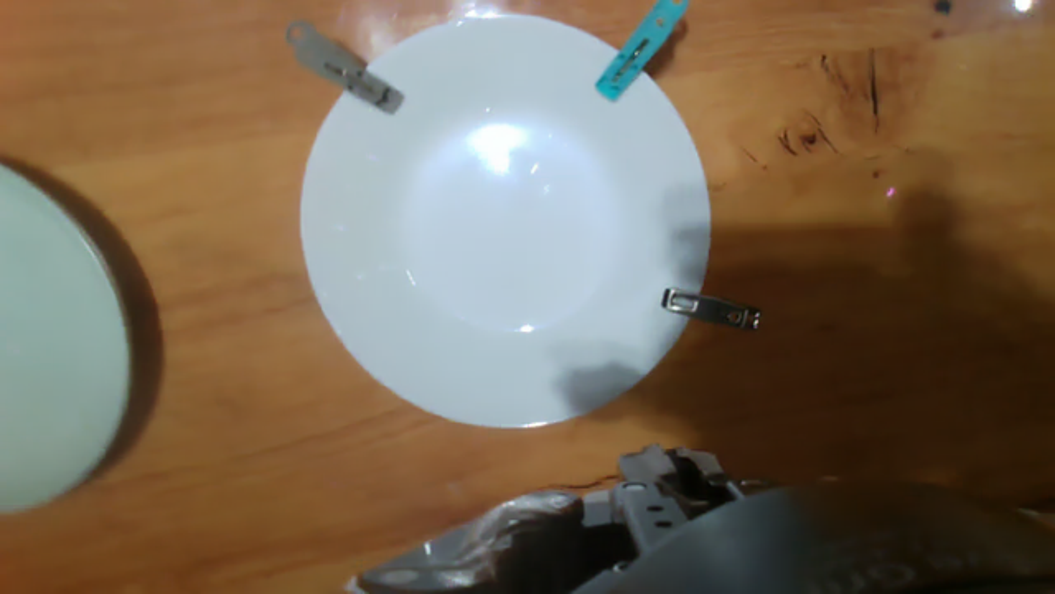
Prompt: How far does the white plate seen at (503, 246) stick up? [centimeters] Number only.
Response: 3.2

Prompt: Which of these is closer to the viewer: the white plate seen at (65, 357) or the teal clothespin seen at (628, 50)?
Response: teal clothespin

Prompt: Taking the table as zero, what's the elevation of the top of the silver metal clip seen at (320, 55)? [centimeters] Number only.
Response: 6.4

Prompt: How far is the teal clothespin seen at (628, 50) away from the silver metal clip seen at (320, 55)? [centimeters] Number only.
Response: 13.8

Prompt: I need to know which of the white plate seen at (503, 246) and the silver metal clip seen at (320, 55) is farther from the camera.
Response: white plate

